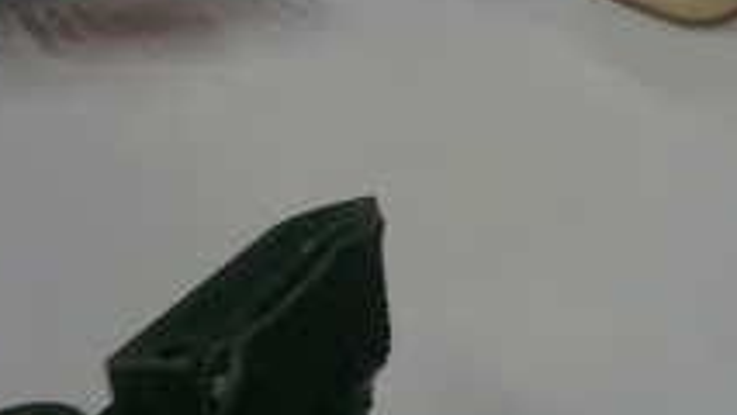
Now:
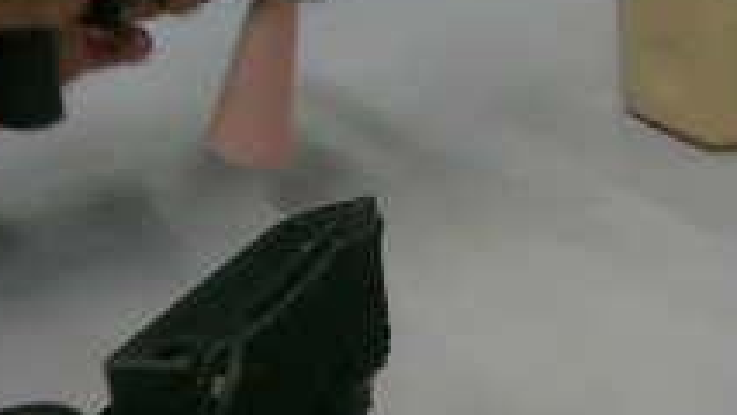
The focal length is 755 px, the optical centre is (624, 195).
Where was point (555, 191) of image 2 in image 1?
[510, 59]
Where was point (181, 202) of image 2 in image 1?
[103, 61]
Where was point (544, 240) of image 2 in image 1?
[493, 102]
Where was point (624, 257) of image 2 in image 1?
[579, 118]
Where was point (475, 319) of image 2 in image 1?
[406, 171]
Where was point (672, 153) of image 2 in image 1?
[642, 29]
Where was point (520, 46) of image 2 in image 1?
out of view
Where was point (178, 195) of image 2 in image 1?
[101, 55]
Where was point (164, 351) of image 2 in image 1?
on the gripper
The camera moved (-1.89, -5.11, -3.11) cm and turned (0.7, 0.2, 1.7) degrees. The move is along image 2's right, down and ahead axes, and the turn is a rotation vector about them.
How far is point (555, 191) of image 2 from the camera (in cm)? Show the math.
Match in image 1: (510, 59)
Lens distortion: small
With the camera's turn undone = (510, 59) rotated by (-0.7, -0.2, -1.7) degrees = (504, 72)
Shift in y = 72 − 191 = -119 px
Pixels from centre = 72 − 195 = -123 px
Depth = (focal length × move down − pixels from centre × move ahead) ÷ shift = (755 × (-5.11) − (-123) × (-3.11)) ÷ (-119) = (-3858.05 − 382.53) ÷ (-119) = -4240.58 ÷ (-119) = 35.6 cm
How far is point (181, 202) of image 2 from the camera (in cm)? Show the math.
Match in image 1: (103, 61)
Lens distortion: small
With the camera's turn undone = (103, 61) rotated by (-0.7, -0.2, -1.7) degrees = (97, 86)
Shift in y = 86 − 202 = -116 px
Pixels from centre = 86 − 195 = -109 px
Depth = (focal length × move down − pixels from centre × move ahead) ÷ shift = (755 × (-5.11) − (-109) × (-3.11)) ÷ (-116) = (-3858.05 − 338.99) ÷ (-116) = -4197.04 ÷ (-116) = 36.2 cm
